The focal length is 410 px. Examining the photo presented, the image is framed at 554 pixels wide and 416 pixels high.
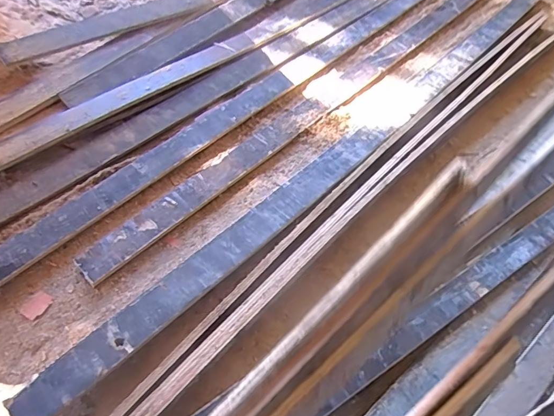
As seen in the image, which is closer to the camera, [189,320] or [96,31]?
[189,320]

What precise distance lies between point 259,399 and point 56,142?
2.355 ft

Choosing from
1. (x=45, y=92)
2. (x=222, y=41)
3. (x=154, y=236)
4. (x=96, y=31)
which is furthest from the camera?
(x=222, y=41)

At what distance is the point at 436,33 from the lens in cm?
133.0

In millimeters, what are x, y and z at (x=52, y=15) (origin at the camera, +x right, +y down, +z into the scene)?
(-630, -536, 1108)

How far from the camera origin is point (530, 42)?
1256mm

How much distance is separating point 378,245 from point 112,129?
680 millimetres

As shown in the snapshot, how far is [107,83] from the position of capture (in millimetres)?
940

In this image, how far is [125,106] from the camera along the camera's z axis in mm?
904

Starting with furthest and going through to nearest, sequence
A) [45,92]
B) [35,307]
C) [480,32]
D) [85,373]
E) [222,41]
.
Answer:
[480,32], [222,41], [45,92], [35,307], [85,373]

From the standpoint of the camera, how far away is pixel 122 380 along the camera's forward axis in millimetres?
590

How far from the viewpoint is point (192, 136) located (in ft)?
2.99

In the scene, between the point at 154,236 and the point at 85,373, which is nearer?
the point at 85,373

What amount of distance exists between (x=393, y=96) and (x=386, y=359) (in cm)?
70.1

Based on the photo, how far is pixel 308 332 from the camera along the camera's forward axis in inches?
15.06

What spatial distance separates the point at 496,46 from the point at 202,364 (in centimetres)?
117.7

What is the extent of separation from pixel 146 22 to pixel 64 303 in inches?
31.06

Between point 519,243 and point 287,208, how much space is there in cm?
43.3

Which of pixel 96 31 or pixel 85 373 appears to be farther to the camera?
pixel 96 31

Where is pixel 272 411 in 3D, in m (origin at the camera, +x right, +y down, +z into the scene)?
(-0.005, 0.181, 0.353)

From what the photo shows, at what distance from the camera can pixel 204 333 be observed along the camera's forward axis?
0.60 m

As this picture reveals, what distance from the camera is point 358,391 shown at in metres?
0.59

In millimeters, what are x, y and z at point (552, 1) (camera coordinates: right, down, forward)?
(894, -674, 1501)
